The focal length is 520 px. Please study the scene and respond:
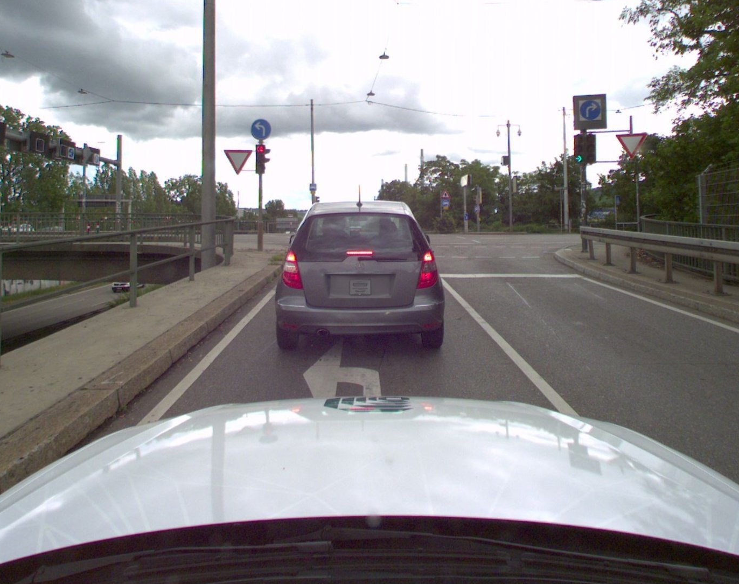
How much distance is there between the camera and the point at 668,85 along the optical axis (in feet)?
60.9

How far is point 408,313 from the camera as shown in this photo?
17.2 feet

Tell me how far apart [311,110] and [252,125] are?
31.9 m

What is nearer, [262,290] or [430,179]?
[262,290]

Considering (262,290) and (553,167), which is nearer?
(262,290)

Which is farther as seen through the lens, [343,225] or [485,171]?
[485,171]

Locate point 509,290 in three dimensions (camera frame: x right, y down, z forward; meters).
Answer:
(2.45, -0.06, 9.31)

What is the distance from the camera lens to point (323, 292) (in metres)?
5.26

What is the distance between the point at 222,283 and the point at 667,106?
1908 cm

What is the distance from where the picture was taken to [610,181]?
52.1m

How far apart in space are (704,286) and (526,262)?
5529 millimetres

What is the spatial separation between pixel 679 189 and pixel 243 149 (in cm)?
1234

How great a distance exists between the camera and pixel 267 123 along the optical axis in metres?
14.9

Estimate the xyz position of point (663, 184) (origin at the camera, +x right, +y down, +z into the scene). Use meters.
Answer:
(8.96, -3.25, 15.75)

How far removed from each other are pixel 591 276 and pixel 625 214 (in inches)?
1501

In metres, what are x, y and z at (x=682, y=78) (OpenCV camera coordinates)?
(11.58, -7.77, 18.45)

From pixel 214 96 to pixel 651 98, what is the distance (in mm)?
16558

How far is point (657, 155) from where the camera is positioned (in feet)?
53.6

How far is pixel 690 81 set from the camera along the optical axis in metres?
18.6

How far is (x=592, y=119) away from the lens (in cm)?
1475

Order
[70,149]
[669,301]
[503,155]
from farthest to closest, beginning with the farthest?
[70,149]
[503,155]
[669,301]

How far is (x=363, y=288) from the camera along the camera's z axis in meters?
5.39

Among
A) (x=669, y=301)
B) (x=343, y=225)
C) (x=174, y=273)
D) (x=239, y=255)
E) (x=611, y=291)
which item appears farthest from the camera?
(x=174, y=273)
